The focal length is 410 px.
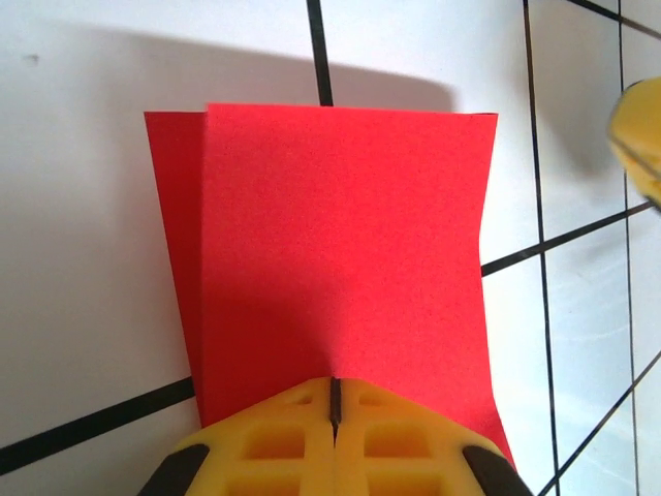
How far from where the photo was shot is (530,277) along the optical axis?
141mm

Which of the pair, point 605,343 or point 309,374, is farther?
point 605,343

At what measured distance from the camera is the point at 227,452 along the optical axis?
0.207ft

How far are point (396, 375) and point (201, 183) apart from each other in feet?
0.214

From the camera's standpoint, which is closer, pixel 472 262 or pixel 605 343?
pixel 472 262

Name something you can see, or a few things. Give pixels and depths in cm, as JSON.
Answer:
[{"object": "red paper", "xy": [341, 248], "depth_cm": 8.8}]

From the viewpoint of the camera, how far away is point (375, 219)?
0.091 metres

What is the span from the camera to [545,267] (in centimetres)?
14.7

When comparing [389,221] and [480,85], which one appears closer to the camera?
[389,221]

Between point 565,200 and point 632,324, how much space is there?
0.333ft

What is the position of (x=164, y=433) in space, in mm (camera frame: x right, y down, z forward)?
(-28, 31, 68)

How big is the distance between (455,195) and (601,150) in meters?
0.115

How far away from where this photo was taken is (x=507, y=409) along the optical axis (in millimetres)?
135

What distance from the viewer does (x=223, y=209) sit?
0.071 metres

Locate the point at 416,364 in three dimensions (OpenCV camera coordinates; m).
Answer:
(0.023, 0.029, 0.105)

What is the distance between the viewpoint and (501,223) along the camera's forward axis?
0.420 ft

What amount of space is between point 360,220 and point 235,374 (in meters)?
0.041

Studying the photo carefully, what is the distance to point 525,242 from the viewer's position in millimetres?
138
